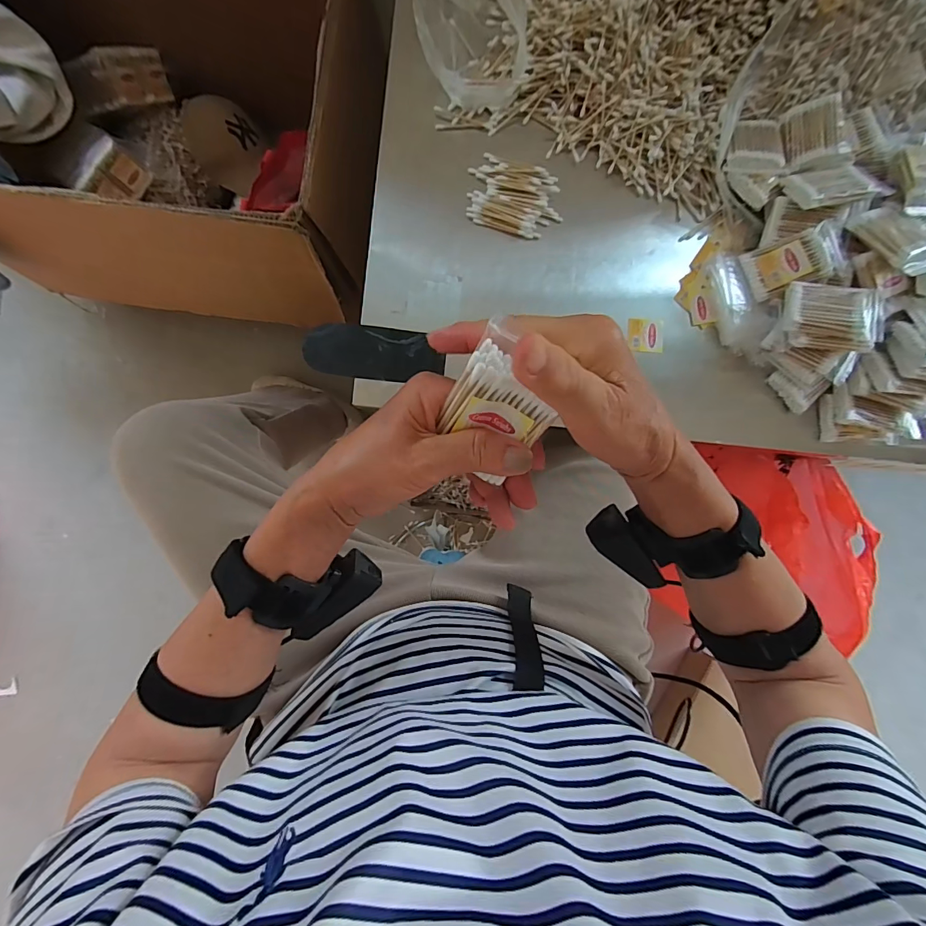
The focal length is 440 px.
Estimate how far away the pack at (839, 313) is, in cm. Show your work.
Endpoints: (781, 312), (884, 322)
Physical span: about 11.0 cm
Span in the image = sqrt((884 - 781)^2 + (322 - 312)^2) = 103 px
Depth = focal length * physical span / span in the image = 440 * 11.0 / 103 = 47.0 cm
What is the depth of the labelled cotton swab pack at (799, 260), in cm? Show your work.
Endpoints: (744, 277), (841, 236)
Physical span: about 11.8 cm
Span in the image = sqrt((841 - 744)^2 + (277 - 236)^2) = 105 px
Depth = focal length * physical span / span in the image = 440 * 11.8 / 105 = 49.4 cm
